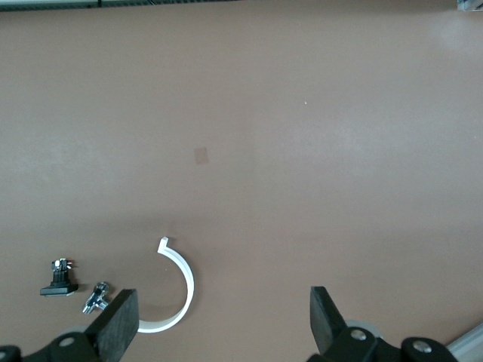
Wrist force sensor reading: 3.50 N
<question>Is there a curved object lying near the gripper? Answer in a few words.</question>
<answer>Yes, there is.</answer>
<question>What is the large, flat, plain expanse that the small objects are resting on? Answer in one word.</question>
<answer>Surface</answer>
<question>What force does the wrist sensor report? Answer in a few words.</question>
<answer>3.50 N</answer>
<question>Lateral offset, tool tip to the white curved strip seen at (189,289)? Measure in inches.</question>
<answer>I'd say 3.5 in to the left.</answer>
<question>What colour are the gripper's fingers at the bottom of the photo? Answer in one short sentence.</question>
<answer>The gripper's fingers are black.</answer>
